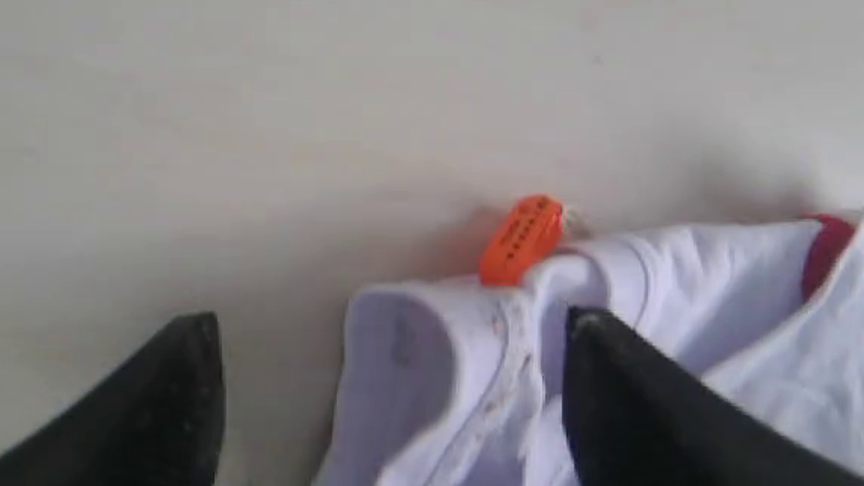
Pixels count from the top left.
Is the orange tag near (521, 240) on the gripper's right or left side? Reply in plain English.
With respect to the fingers, the orange tag near (521, 240) is located on the right.
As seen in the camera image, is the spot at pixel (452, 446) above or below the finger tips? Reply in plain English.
The spot at pixel (452, 446) appears below the finger tips in the camera image.
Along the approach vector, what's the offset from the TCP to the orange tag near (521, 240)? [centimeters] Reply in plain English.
Along where the gripper points, the separation between its tips and the orange tag near (521, 240) is 9.9 cm.
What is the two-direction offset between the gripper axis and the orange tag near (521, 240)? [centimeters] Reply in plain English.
In the tool frame, pointing the fingers straight at the orange tag near (521, 240) calls for a shift of 3.9 cm to the right and 2.7 cm down.
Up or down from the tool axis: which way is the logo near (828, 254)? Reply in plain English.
For pointing at the logo near (828, 254), the required vertical shift in the gripper's own frame is down.
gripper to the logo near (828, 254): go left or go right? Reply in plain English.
The lateral correction needed for the logo near (828, 254) is to the right.
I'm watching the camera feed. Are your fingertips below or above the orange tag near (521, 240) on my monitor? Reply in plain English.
The fingertips appear below the orange tag near (521, 240) in the 2D image.
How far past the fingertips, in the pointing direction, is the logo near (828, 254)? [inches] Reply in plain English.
Projected onto the approach axis, the distance from the fingertips to the logo near (828, 254) comes to 6.1 in.
